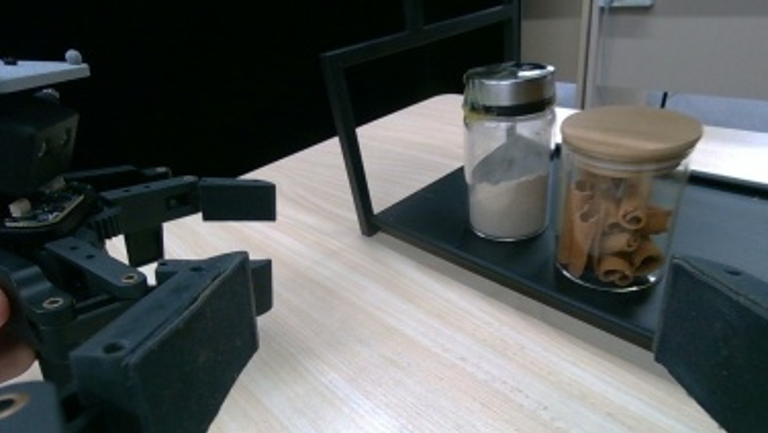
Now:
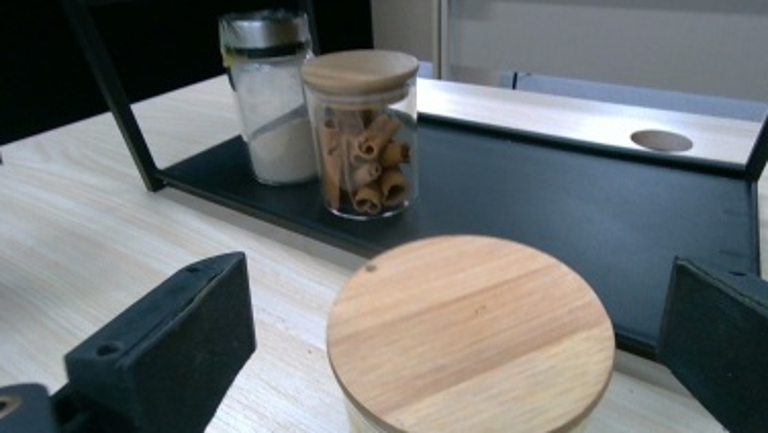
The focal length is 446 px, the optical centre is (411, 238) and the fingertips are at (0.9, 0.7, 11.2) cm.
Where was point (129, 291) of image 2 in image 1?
[374, 349]
